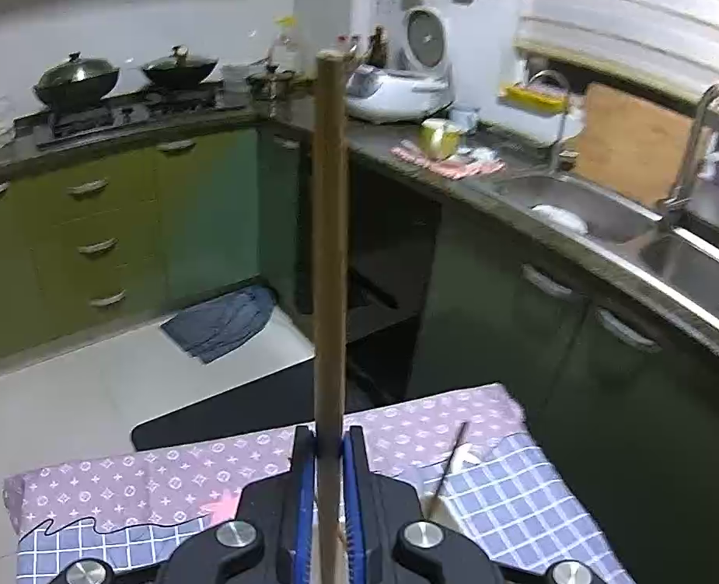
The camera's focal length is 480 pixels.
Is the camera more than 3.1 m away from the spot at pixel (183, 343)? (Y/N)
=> N
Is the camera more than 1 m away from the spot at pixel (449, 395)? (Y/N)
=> N
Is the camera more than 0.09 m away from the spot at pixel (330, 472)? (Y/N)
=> Y
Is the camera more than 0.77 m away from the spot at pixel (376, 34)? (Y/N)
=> Y
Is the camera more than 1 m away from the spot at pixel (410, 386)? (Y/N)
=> Y
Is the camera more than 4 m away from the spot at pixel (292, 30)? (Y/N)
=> N
